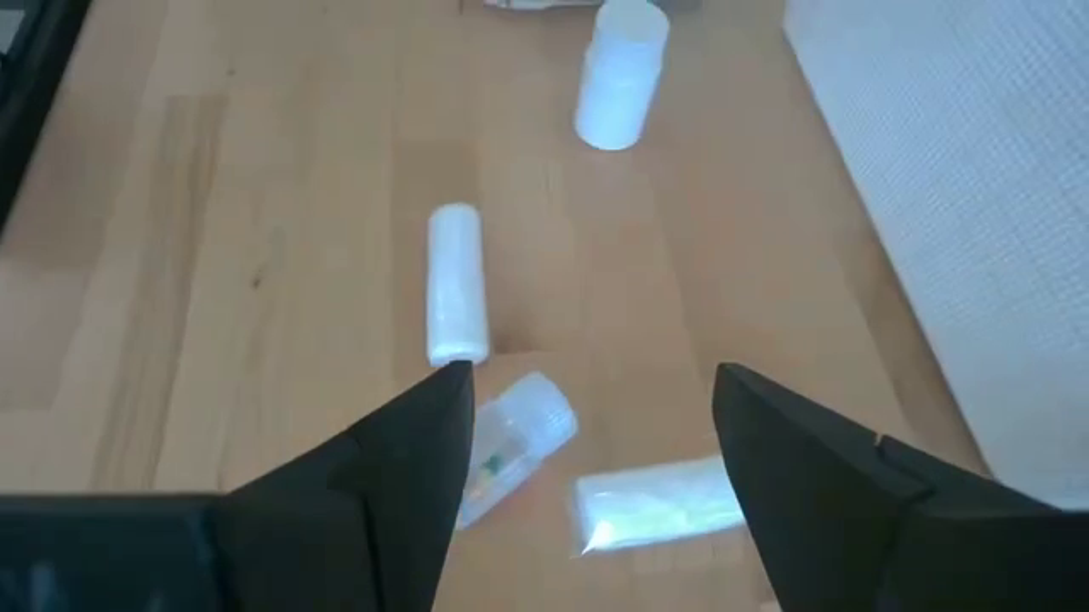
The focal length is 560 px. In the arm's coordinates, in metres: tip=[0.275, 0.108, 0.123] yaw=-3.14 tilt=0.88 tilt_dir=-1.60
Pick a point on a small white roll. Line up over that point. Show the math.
Small white roll: pixel (455, 254)
Going straight down, the gripper lands at: (558, 515)
Offset right in the image: about -0.048 m
Offset up in the image: about 0.108 m
Image right, in the arm's axes = (cos(yaw), sin(yaw)) = (cos(-3.14), sin(-3.14)) = (-1.000, -0.002)
Image up, in the arm's axes = (-sin(yaw), cos(yaw)) = (0.002, -1.000)
Move = offset right * image right + offset up * image up = -0.048 * (-1.000, -0.002) + 0.108 * (0.002, -1.000) = (0.048, -0.108) m
Target = tip + move = (0.275, 0.108) + (0.048, -0.108) = (0.323, 0.000) m
Length of the move = sqrt(0.048^2 + (-0.108)^2) = 0.118 m
Lined up before moving (within 0.02 m)? 0.118 >= 0.02, so no
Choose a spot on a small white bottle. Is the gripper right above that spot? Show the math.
Small white bottle: pixel (621, 67)
Going straight down, the gripper lands at: (558, 515)
Offset right in the image: about 0.028 m
Offset up in the image: about 0.195 m
Image right, in the arm's axes = (cos(yaw), sin(yaw)) = (cos(-3.14), sin(-3.14)) = (-1.000, -0.002)
Image up, in the arm's axes = (-sin(yaw), cos(yaw)) = (0.002, -1.000)
Move = offset right * image right + offset up * image up = 0.028 * (-1.000, -0.002) + 0.195 * (0.002, -1.000) = (-0.028, -0.195) m
Target = tip + move = (0.275, 0.108) + (-0.028, -0.195) = (0.247, -0.087) m
Length of the move = sqrt((-0.028)^2 + (-0.195)^2) = 0.197 m
Lined up (within 0.02 m)? 0.197 >= 0.02, so no
